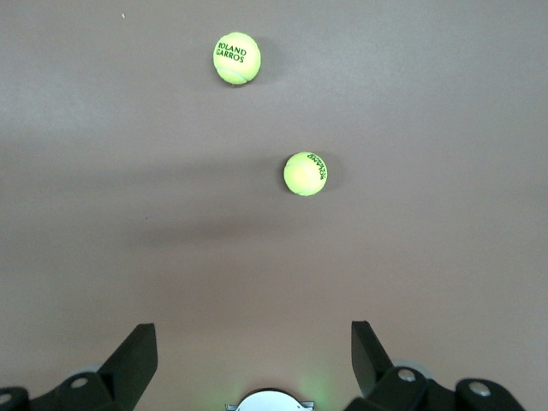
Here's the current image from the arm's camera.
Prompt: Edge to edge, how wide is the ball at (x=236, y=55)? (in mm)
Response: Just about 66 mm.

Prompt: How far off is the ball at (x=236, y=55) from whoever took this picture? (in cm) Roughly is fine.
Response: It's about 45 cm away.

